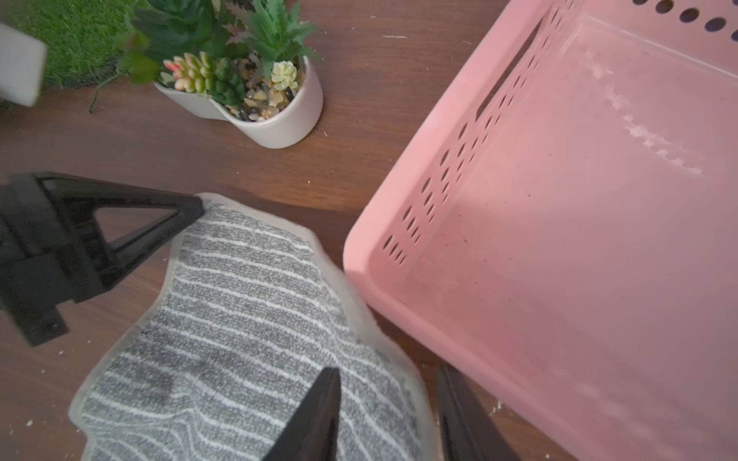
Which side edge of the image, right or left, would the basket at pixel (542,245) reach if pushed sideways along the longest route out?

left

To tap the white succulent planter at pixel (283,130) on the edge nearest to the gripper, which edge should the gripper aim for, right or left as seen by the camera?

right

